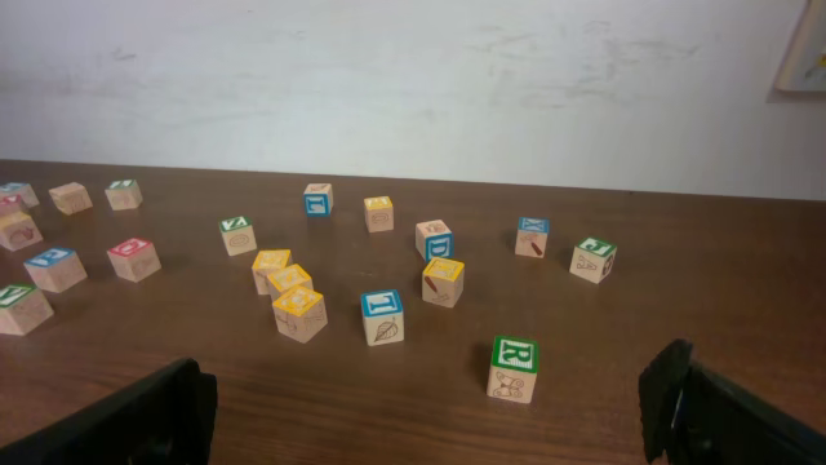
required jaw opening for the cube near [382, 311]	3 centimetres
